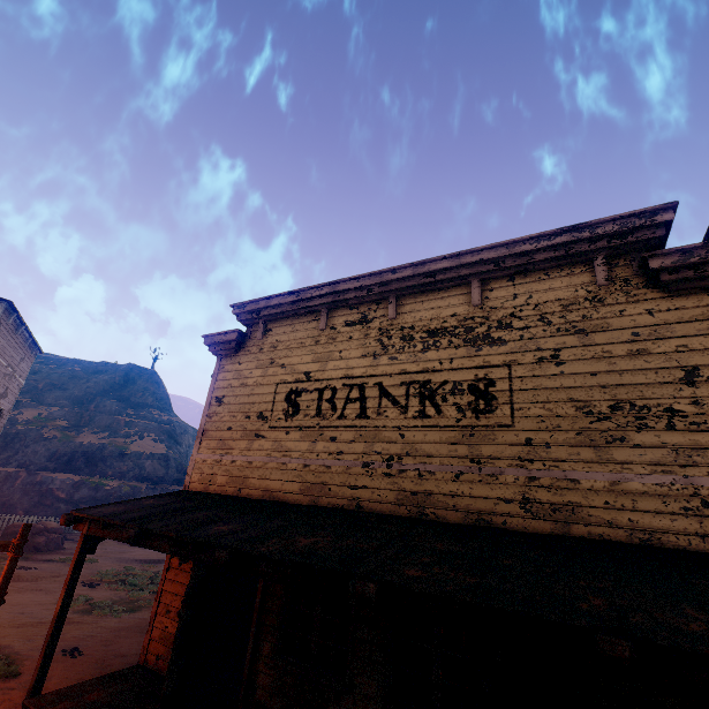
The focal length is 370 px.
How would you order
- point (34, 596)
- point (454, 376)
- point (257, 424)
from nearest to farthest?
point (454, 376)
point (257, 424)
point (34, 596)

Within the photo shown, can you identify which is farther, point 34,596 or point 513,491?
point 34,596

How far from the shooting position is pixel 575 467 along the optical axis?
512 cm

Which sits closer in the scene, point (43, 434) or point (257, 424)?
point (257, 424)

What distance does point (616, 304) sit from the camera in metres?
5.64

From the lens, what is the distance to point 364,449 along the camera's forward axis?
6762 millimetres

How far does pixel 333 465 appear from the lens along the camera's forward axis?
6.93 meters

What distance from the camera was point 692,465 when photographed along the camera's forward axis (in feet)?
14.9

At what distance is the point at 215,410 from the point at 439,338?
576 centimetres

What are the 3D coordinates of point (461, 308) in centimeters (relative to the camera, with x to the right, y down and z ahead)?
(199, -86, 687)

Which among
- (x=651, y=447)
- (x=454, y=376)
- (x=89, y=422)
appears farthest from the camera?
(x=89, y=422)

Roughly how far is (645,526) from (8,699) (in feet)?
39.5

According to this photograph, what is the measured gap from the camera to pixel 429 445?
245 inches

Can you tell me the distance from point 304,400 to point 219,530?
3148 mm

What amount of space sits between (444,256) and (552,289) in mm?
1975

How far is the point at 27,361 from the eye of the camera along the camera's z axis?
21.7 m

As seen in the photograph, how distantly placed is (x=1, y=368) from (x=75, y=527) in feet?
57.6

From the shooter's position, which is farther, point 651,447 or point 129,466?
point 129,466

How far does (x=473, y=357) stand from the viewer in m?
6.42

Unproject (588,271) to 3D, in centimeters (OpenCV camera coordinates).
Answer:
(380, -135, 602)

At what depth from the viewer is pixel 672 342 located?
5.12 m

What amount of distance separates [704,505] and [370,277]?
20.2ft

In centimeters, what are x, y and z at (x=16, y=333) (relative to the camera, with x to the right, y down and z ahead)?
(-1737, -107, 1882)
